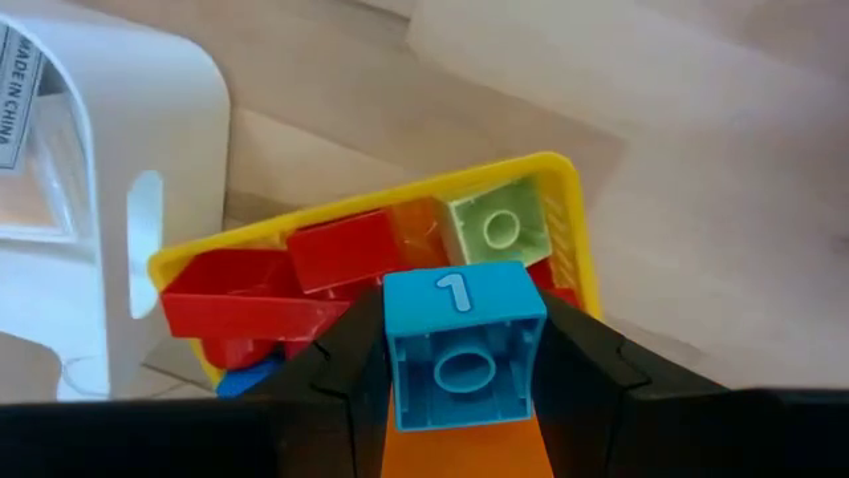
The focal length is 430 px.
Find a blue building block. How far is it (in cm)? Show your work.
Pixel: (464, 312)
Edges: (460, 267), (476, 424)
Size in pixels = √((476 − 460)² + (424 − 267)²) = 158 px
True size ≈ 3.4 cm
Depth = focal length × true size ÷ size in pixels = 430 × 3.4 ÷ 158 = 9.3 cm
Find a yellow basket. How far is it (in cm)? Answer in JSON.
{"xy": [549, 166], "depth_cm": 12.2}
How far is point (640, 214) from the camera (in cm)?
18.1
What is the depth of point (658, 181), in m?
0.175
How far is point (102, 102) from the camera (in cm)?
11.4
